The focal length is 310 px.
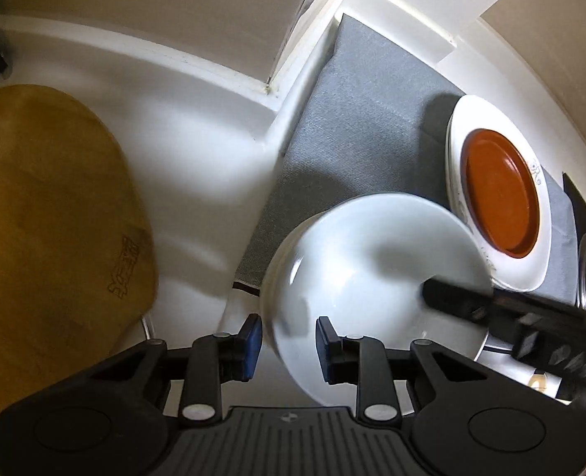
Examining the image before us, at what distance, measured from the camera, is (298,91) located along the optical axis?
0.244 meters

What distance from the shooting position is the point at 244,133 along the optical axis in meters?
0.212

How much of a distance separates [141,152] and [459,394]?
0.227 m

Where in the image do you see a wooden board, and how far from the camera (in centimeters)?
(46, 221), 15.7 centimeters

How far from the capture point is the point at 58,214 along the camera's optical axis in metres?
0.161

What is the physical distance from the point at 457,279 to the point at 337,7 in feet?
0.813

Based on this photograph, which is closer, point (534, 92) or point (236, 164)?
point (236, 164)

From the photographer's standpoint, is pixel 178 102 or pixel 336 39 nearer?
pixel 178 102

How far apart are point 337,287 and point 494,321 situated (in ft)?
0.283

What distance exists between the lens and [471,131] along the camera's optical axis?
285 mm

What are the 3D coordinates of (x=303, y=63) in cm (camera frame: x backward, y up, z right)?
(-19.6, 12.4, 0.8)

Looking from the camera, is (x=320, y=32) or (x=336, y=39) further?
(x=336, y=39)

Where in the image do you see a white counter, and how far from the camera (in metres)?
[195,110], 0.199 metres

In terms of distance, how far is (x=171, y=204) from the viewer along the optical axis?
20.1 cm

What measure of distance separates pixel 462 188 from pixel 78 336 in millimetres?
322

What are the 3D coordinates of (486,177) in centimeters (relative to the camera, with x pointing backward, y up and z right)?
(-29.2, 6.9, 21.4)

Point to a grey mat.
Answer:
(359, 130)

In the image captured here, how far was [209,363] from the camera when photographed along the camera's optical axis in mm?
84

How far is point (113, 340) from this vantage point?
0.533 feet

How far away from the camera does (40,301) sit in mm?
147
